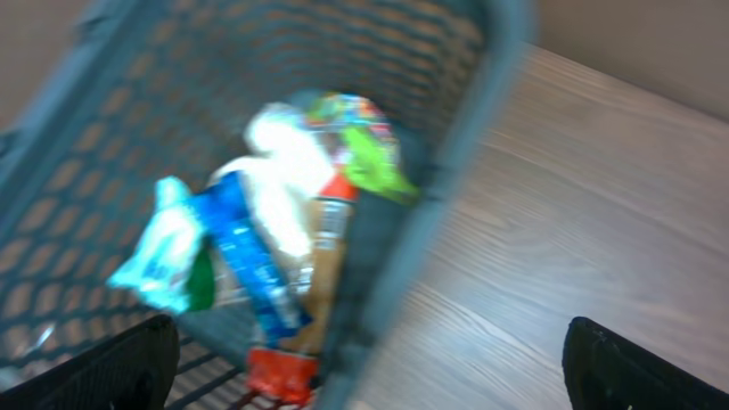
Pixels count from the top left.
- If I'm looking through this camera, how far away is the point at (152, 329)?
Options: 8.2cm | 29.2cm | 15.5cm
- 8.2cm
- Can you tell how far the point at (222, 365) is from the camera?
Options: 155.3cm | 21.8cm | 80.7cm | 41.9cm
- 41.9cm
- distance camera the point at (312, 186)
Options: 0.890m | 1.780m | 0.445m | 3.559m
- 0.445m
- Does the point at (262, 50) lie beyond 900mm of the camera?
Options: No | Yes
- No
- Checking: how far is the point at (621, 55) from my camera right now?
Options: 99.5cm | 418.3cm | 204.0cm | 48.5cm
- 48.5cm
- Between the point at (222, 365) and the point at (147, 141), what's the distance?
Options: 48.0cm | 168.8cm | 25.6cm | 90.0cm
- 25.6cm
